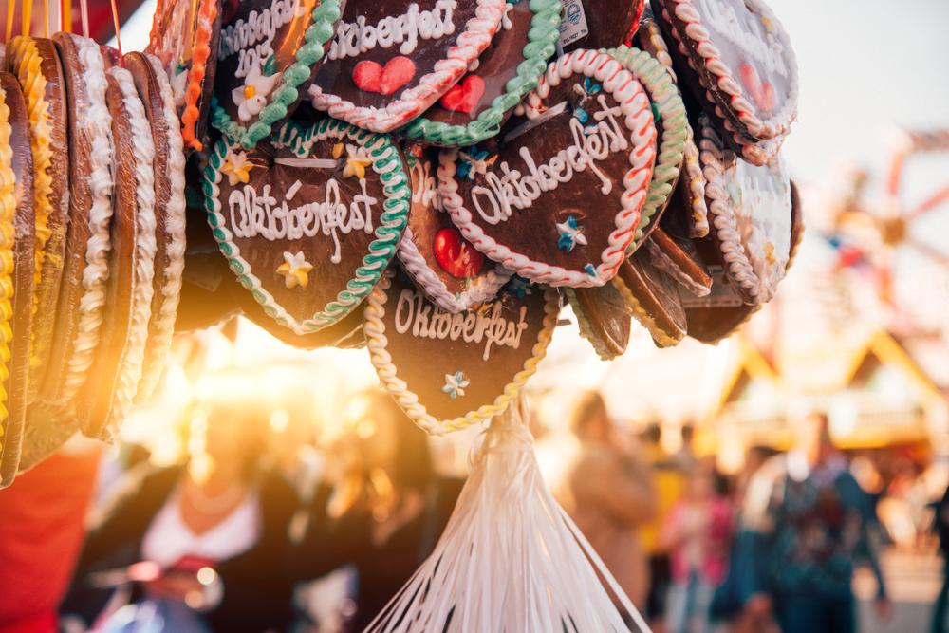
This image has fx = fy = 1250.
How long is the gingerbread heart at (560,176) at its longest point? A rough figure will do. 150 millimeters
How long is the brown gingerbread cookie at (83,218) at its longest point? A rough figure will do. 213 millimeters
